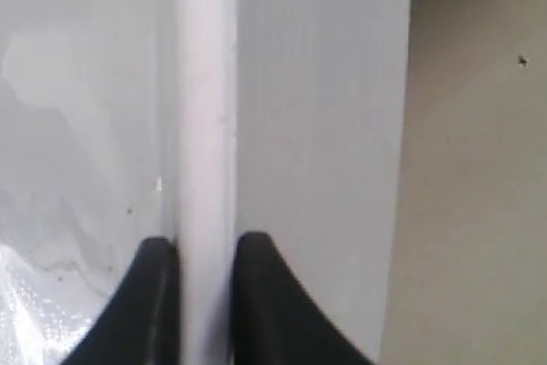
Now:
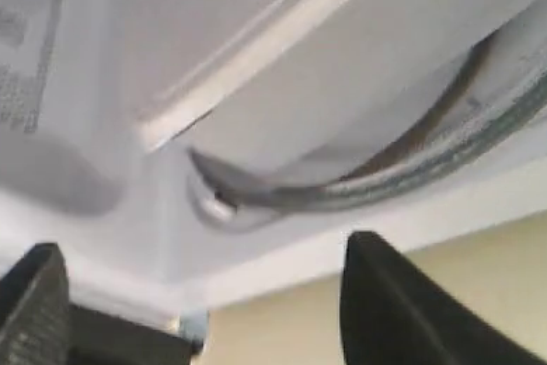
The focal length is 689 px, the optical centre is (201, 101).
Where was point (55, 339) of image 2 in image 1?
on the gripper
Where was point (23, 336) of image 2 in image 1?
on the gripper
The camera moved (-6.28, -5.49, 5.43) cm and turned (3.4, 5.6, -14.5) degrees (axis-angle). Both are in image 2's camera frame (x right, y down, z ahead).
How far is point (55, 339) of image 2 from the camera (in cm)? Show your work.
In image 1: it moves with the camera, so can't triangulate
Depth ~ 11.0 cm
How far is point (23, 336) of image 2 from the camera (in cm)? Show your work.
In image 1: it moves with the camera, so can't triangulate
Depth ~ 9.4 cm
